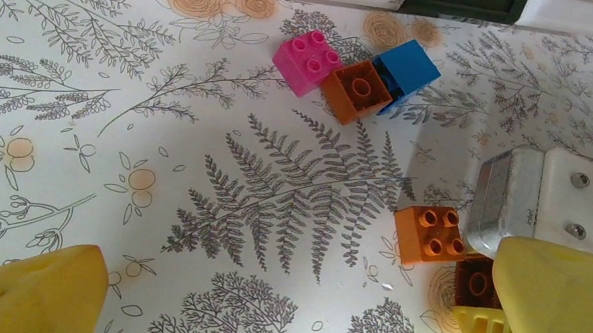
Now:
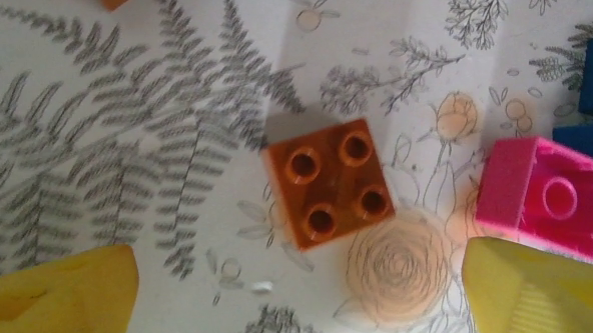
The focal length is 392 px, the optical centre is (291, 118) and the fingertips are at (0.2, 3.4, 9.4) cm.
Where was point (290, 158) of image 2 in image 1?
[424, 213]
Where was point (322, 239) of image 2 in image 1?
[432, 257]
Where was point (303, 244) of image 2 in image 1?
[423, 257]
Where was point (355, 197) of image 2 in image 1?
[449, 241]
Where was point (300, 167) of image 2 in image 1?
[428, 218]
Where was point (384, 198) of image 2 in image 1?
[462, 245]
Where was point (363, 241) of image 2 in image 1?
[438, 279]
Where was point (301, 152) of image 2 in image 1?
[429, 211]
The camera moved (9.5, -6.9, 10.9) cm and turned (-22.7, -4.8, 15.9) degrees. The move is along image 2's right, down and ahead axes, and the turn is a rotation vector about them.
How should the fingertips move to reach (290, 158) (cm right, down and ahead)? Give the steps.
In image 1: (424, 213)
Lens distortion: small
Without the rotation = (424, 213) rotated by (22.7, 4.8, -15.9) degrees = (462, 11)
Parallax in x = 462 − 290 = 172 px
Pixels from centre = 462 − 291 = 171 px
Depth = (focal length × move right − pixels from centre × move ahead) / parallax = (392 × 9.5 − 171 × 10.9) / 172 = (3724 − 1863.9) / 172 = 1860.1 / 172 = 10.8 cm
Right of the camera = (x − centre x) × depth / focal length = (290 − 291) × 10.8 / 392 = 0.0 cm
Down from the camera = (y − centre y) × depth / focal length = (158 − 118) × 10.8 / 392 = 1.1 cm
Offset = (right, down, depth) − fingertips = (0.0, 1.1, 10.8) − (0.2, 3.4, 9.4) = (-0.2, -2.3, 1.4) cm
If I closed now, would that point be between the fingertips? no
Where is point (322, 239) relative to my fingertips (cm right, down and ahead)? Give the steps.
In image 1: (432, 257)
Lens distortion: small
Without the rotation = (432, 257) rotated by (22.7, 4.8, -15.9) degrees = (476, 52)
Parallax in y = 52 − 239 = -187 px
Pixels from centre = 52 − 118 = -66 px
Depth = (focal length × move down − pixels from centre × move ahead) / parallax = (392 × (-6.9) − (-66) × 10.9) / (-187) = (-2704.8 − (-719.4)) / (-187) = -1985.4 / (-187) = 10.6 cm
Right of the camera = (x − centre x) × depth / focal length = (322 − 291) × 10.6 / 392 = 0.8 cm
Down from the camera = (y − centre y) × depth / focal length = (239 − 118) × 10.6 / 392 = 3.3 cm
Offset = (right, down, depth) − fingertips = (0.8, 3.3, 10.6) − (0.2, 3.4, 9.4) = (0.6, -0.1, 1.2) cm
If I closed now, would that point be between the fingertips? maybe
